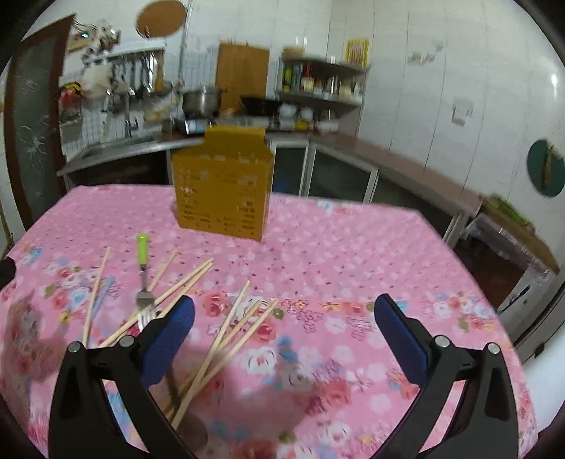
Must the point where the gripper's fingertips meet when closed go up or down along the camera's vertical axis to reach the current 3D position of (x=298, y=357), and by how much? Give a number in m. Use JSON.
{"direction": "down", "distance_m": 0.094}

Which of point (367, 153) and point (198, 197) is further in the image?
point (367, 153)

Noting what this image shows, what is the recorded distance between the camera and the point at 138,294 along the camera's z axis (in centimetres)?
22.1

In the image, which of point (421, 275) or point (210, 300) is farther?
point (421, 275)

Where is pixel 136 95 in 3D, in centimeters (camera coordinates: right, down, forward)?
(-92.7, -86.2, 93.8)

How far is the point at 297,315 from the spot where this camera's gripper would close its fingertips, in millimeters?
133

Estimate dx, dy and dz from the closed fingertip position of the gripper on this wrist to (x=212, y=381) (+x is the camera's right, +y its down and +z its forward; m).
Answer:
(-0.069, 0.106, 0.035)

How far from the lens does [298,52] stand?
132.3cm

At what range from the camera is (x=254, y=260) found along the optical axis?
31.5cm

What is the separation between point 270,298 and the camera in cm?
26.1

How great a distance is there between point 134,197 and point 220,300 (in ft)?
1.202

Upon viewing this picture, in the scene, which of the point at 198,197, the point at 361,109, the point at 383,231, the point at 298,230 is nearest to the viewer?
the point at 198,197

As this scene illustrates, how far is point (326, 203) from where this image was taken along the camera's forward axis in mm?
496

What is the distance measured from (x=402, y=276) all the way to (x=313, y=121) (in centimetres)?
164.7

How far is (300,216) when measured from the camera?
0.439 meters

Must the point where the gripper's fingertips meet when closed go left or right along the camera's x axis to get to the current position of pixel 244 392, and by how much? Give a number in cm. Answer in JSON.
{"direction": "left", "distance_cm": 3.7}

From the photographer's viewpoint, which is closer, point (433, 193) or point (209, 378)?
point (209, 378)

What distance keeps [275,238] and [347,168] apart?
999 millimetres

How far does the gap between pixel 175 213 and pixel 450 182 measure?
1420 mm

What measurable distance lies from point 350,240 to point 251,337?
255 millimetres

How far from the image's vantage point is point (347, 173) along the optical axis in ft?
3.988

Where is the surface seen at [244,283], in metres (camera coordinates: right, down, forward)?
(-0.050, 0.067, 0.275)

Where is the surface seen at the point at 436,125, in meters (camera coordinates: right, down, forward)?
(1.055, -0.731, 1.083)

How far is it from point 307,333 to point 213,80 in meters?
1.711

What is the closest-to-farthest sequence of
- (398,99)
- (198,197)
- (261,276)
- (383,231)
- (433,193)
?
(261,276), (198,197), (383,231), (433,193), (398,99)

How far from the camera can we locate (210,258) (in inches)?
12.03

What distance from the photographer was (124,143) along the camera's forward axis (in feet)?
3.074
